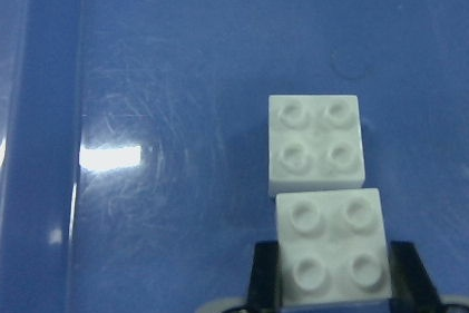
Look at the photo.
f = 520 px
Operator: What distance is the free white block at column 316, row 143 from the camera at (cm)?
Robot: Approx. 17.8 centimetres
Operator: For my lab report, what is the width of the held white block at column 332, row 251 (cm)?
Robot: Approx. 3.1 centimetres
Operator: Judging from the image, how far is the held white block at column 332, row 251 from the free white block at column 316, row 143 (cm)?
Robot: Approx. 4.0 centimetres
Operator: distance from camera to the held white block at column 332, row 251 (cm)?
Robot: Approx. 15.1 centimetres
